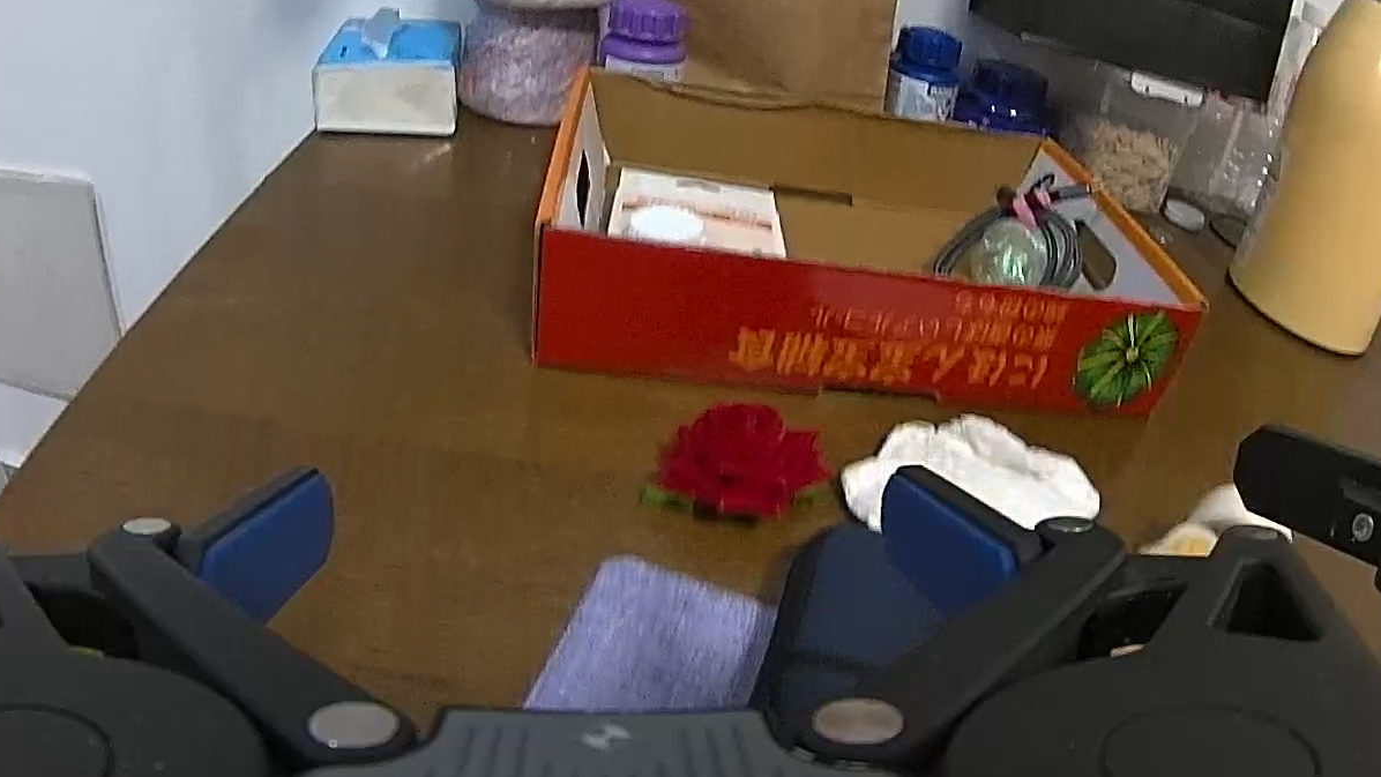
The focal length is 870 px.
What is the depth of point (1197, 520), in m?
0.27
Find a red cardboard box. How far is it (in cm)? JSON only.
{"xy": [845, 345], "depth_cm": 36.3}
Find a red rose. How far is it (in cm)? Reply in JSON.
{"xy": [736, 473], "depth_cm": 29.1}
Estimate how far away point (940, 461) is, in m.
0.33
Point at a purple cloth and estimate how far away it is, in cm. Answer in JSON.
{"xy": [648, 633], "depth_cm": 25.3}
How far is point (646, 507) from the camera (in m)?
0.31
